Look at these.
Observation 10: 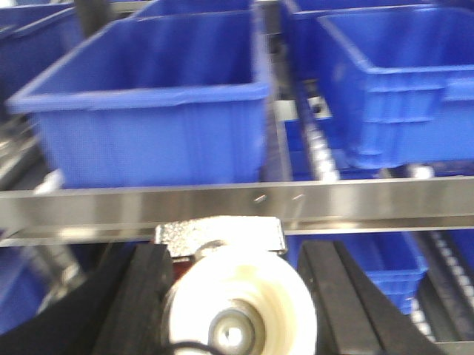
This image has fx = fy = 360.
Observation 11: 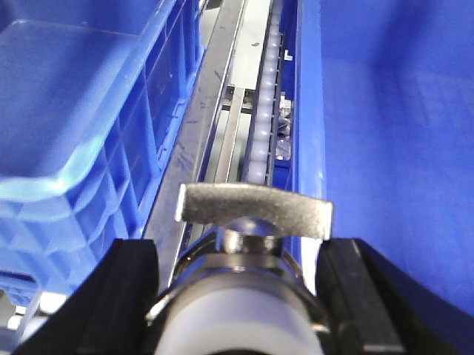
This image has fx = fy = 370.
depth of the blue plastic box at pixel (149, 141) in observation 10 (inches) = 20.3
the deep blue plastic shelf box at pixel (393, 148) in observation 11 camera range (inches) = 18.2
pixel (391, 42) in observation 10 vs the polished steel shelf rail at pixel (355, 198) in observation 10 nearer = polished steel shelf rail at pixel (355, 198) in observation 10
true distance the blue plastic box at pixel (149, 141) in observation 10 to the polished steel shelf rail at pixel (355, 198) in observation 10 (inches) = 12.4
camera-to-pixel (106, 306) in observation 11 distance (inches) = 3.1
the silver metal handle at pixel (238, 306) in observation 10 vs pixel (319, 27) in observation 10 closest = silver metal handle at pixel (238, 306) in observation 10
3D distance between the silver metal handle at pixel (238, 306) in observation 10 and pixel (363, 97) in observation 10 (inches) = 19.9
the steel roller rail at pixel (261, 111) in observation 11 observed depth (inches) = 20.3
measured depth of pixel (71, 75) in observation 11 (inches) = 20.3
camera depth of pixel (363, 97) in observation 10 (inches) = 21.6
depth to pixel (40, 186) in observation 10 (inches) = 24.6
